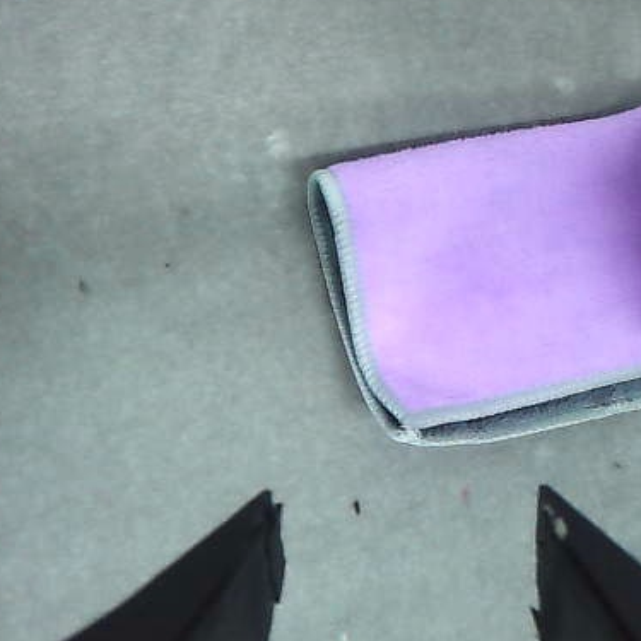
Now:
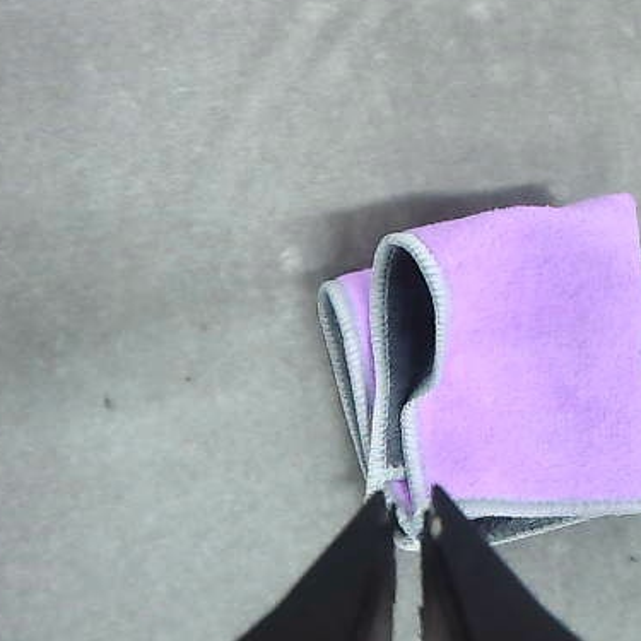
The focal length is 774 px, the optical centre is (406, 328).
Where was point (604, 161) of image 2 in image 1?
[613, 55]
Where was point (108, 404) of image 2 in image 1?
[83, 287]
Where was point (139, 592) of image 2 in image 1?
[116, 480]
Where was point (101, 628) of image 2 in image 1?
[77, 514]
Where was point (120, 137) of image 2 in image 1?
[95, 0]
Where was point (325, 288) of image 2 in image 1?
[314, 174]
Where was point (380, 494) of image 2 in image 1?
on the gripper
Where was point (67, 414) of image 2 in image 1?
[39, 296]
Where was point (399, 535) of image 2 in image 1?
on the gripper
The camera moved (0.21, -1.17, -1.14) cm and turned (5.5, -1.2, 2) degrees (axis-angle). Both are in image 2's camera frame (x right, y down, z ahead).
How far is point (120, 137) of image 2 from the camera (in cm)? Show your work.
In image 1: (95, 0)
Lens distortion: small
Without the rotation = (95, 0) rotated by (-5.5, 1.2, -2) degrees = (114, 97)
Parallax in y = 97 − 137 = -40 px
Pixels from centre = 97 − 328 = -231 px
Depth = (focal length × move down − pixels from centre × move ahead) ÷ parallax = (774 × (-1.17) − (-231) × (-1.14)) ÷ (-40) = (-905.58 − 263.34) ÷ (-40) = -1168.92 ÷ (-40) = 29.2 cm
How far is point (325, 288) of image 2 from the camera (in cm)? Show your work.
In image 1: (314, 174)
Lens distortion: small
Without the rotation = (314, 174) rotated by (-5.5, 1.2, -2) degrees = (328, 253)
Parallax in y = 253 − 288 = -35 px
Pixels from centre = 253 − 328 = -75 px
Depth = (focal length × move down − pixels from centre × move ahead) ÷ parallax = (774 × (-1.17) − (-75) × (-1.14)) ÷ (-35) = (-905.58 − 85.5) ÷ (-35) = -991.08 ÷ (-35) = 28.3 cm
